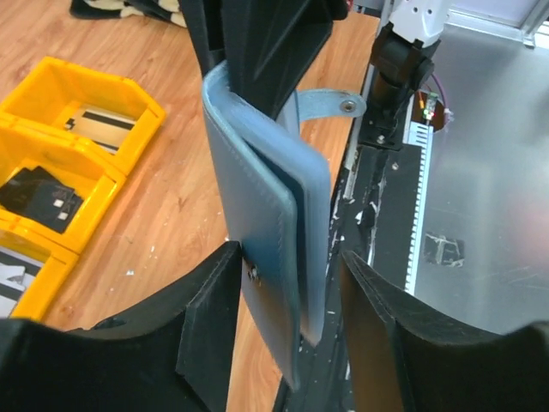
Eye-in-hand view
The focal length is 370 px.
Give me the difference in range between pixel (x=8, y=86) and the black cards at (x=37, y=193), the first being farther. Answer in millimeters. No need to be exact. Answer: Roughly 102 millimetres.
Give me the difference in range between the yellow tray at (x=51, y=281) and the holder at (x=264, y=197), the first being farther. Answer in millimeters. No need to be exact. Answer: Roughly 328 millimetres.
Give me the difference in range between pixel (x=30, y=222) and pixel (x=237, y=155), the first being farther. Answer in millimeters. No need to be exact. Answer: Roughly 304 millimetres.
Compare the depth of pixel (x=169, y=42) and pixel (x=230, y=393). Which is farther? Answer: Probably pixel (x=169, y=42).
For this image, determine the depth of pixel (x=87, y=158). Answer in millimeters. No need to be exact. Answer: Approximately 485 millimetres.
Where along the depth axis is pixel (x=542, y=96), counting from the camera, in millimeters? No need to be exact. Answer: Looks like 654 millimetres.
